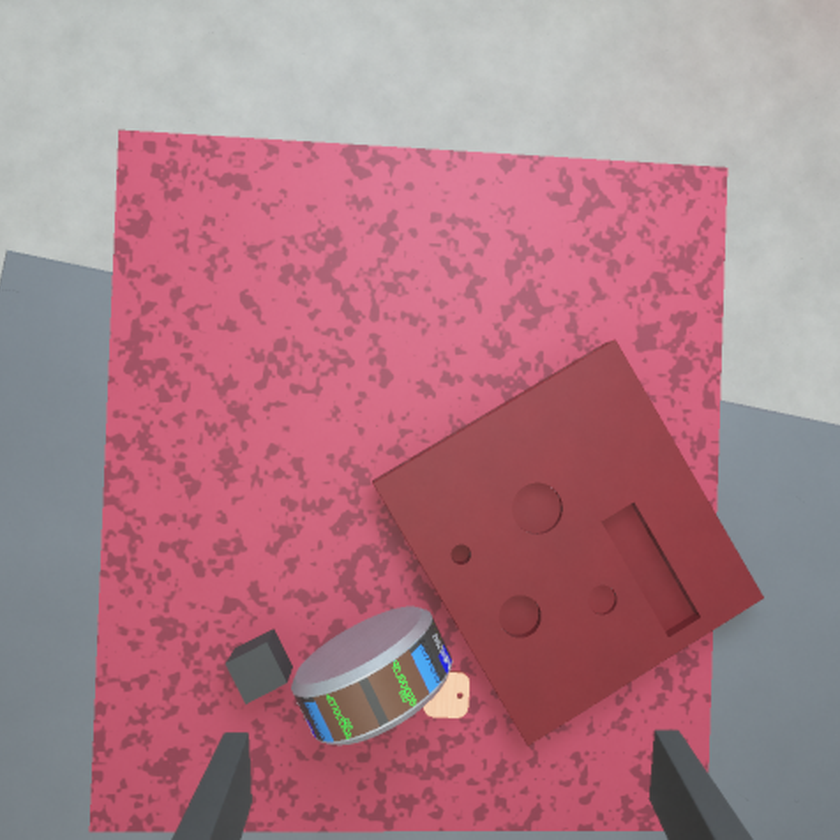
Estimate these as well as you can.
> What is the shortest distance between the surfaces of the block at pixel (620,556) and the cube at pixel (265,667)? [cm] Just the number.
9.7
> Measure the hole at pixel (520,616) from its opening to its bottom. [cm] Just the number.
0.7
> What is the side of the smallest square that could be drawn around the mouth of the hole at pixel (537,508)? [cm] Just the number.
3.1
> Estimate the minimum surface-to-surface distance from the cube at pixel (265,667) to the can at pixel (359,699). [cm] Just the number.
0.9
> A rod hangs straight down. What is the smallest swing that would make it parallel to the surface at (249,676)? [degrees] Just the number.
90
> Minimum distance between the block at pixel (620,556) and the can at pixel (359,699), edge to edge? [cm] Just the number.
1.2
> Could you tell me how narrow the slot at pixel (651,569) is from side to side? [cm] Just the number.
2.3
